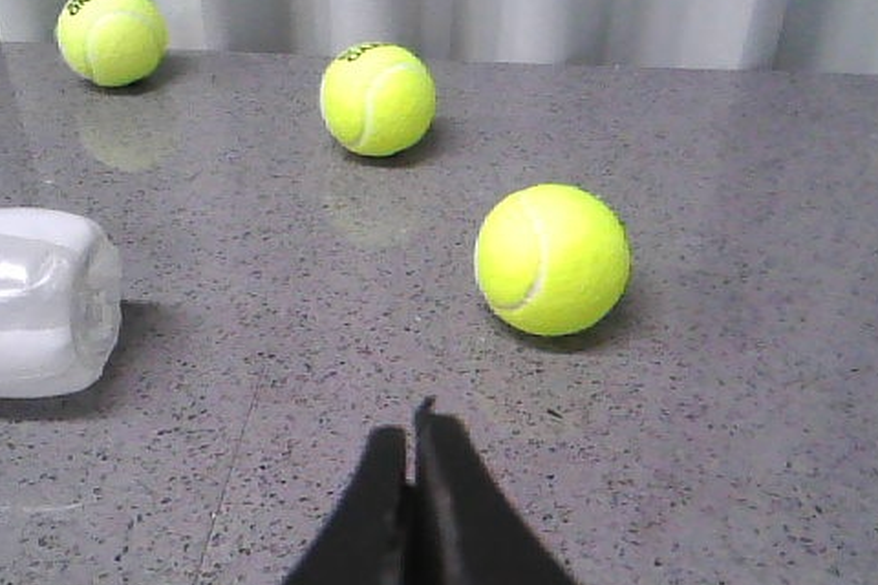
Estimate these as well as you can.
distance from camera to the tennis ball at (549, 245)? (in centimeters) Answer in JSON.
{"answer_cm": 36.8}
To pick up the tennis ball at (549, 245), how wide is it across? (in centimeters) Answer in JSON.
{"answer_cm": 6.6}
